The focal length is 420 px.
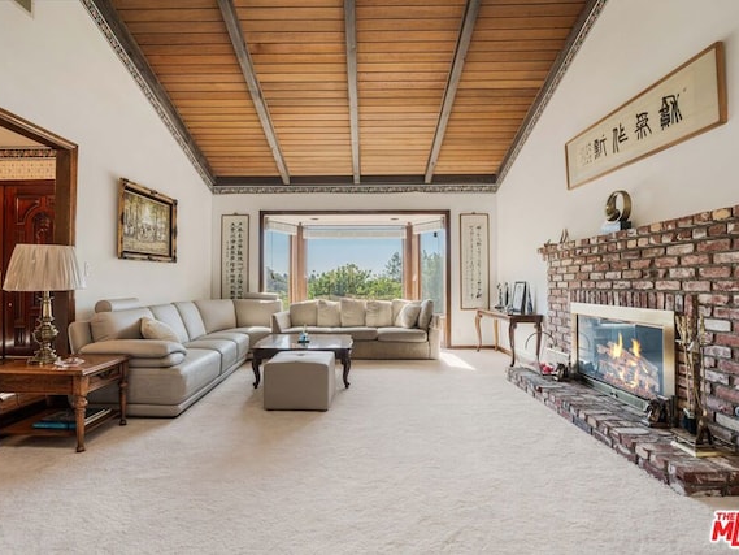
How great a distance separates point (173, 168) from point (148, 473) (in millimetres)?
4291

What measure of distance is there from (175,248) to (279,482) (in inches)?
163

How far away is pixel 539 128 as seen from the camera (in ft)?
17.3

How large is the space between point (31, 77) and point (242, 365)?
367 centimetres

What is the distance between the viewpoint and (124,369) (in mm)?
3224

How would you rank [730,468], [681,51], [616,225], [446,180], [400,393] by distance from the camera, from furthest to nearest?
[446,180] → [400,393] → [616,225] → [681,51] → [730,468]

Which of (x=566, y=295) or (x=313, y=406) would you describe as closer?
(x=313, y=406)

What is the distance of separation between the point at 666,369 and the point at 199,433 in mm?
3337

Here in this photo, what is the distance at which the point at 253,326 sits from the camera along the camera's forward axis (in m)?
6.14

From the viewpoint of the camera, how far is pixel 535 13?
4.12m

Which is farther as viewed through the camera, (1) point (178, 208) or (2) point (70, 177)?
(1) point (178, 208)

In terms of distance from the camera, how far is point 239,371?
16.9 ft

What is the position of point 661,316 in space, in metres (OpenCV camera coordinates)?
(2.04, 0.27, 2.98)

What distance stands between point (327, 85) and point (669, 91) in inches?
132

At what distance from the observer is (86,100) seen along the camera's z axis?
3.73 m

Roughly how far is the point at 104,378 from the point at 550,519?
9.74ft

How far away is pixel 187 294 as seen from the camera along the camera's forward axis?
236 inches

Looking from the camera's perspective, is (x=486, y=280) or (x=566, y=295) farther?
(x=486, y=280)

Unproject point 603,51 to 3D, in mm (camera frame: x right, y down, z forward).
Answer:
(2128, -2062, 3885)

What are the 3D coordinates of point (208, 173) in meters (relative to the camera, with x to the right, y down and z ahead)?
(-2.57, -1.65, 6.59)

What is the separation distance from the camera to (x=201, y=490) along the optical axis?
2185 millimetres

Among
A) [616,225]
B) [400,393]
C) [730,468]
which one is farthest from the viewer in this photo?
[400,393]

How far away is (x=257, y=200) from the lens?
22.6 ft
